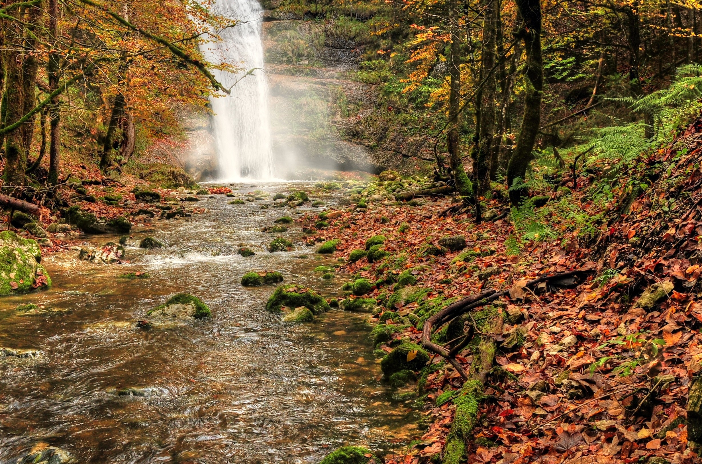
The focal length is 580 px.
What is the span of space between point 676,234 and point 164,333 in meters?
5.78

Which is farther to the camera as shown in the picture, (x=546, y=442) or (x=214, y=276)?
(x=214, y=276)

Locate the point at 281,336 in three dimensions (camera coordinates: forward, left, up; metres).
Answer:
(7.50, 0.92, -1.35)

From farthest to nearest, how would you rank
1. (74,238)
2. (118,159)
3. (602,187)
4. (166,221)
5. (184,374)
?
1. (118,159)
2. (166,221)
3. (74,238)
4. (602,187)
5. (184,374)

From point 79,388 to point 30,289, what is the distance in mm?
4190

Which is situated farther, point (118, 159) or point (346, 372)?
point (118, 159)

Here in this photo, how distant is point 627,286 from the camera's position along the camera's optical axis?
17.1 ft

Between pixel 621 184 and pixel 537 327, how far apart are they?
279 centimetres

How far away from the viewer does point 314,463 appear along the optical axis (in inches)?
179

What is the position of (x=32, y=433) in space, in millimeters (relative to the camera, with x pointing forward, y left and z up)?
(4747, 2733, -1726)

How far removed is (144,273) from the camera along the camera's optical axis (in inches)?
415

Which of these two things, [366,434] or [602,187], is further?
[602,187]

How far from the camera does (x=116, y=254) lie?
11727 millimetres

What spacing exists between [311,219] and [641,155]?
10.7m

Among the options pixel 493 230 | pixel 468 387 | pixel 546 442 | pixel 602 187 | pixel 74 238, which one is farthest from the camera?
pixel 74 238

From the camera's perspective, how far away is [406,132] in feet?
90.2

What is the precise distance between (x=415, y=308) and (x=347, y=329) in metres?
0.94

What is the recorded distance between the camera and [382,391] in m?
5.83

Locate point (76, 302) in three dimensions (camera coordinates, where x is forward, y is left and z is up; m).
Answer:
(8.56, 4.20, -1.08)

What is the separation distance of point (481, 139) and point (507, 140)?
379 cm

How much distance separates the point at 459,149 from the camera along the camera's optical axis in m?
14.2

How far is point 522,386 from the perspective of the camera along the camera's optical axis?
4.65 metres

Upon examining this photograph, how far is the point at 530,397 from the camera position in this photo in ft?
14.6
